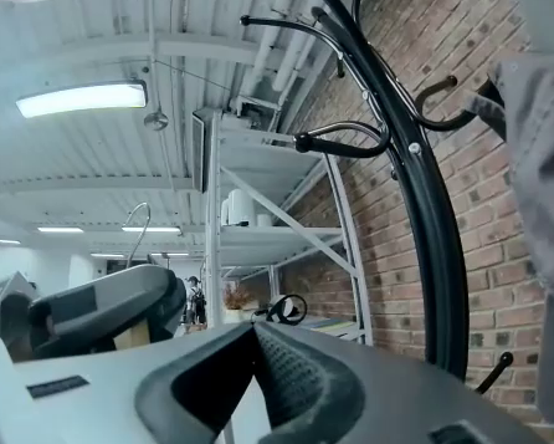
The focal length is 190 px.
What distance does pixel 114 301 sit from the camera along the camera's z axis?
8.3 cm

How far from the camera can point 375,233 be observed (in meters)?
0.814

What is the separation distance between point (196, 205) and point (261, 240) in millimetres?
2982

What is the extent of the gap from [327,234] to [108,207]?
13.105 ft

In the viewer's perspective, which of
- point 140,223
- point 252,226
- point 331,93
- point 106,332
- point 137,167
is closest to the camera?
point 106,332

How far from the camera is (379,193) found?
31.55 inches

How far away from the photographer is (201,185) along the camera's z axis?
242.3cm

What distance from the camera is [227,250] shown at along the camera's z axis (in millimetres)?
952

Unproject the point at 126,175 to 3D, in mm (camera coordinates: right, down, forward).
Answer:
(-2284, -738, 2305)

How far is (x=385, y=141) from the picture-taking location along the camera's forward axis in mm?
205

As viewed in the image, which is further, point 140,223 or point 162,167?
point 140,223

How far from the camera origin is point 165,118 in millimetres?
1298

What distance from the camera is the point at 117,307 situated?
8.3 cm

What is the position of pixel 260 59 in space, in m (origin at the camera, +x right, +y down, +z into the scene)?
(-0.078, -1.036, 0.987)

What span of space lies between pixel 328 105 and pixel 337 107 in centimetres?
10.6

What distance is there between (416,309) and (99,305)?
34.07 inches

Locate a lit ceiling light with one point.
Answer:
(82, 101)

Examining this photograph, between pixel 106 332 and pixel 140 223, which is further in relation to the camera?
pixel 140 223
